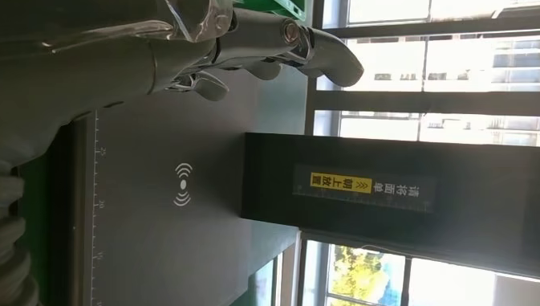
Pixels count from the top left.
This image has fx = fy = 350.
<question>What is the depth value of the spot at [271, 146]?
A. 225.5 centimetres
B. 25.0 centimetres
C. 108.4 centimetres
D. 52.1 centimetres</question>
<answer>D. 52.1 centimetres</answer>
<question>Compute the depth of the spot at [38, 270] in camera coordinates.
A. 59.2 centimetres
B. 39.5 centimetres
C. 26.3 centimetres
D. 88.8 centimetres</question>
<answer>C. 26.3 centimetres</answer>
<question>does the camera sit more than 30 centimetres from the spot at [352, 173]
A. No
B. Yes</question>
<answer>B. Yes</answer>
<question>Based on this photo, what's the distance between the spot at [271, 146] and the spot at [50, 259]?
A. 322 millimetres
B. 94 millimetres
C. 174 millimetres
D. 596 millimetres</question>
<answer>A. 322 millimetres</answer>
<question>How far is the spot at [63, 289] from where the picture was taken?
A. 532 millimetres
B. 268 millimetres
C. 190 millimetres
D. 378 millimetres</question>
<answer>B. 268 millimetres</answer>
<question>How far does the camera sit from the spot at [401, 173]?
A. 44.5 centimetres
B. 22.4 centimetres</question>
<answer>A. 44.5 centimetres</answer>
